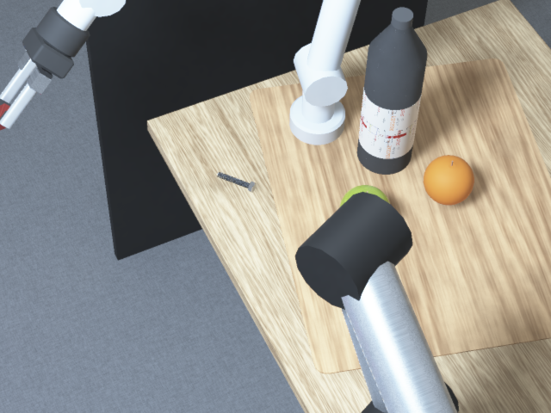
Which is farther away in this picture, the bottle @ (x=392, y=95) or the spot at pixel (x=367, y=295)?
bottle @ (x=392, y=95)
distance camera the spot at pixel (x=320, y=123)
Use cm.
211
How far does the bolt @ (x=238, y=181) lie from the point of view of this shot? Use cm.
206
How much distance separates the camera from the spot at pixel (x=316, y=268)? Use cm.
147
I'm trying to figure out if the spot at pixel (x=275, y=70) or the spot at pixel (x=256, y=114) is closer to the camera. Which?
spot at pixel (x=256, y=114)
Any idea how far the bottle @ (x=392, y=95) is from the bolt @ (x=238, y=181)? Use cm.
29
